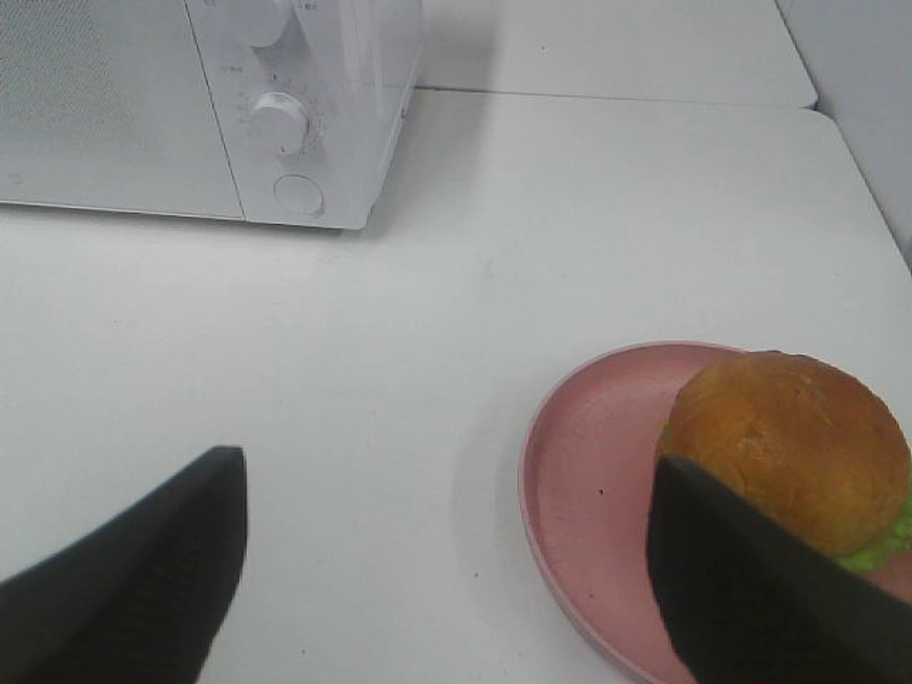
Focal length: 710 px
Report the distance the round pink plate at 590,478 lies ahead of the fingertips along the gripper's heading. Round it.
23 centimeters.

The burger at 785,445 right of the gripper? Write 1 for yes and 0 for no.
1

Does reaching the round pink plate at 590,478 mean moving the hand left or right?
Right.

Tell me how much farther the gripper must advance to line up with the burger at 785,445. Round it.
15 centimeters.

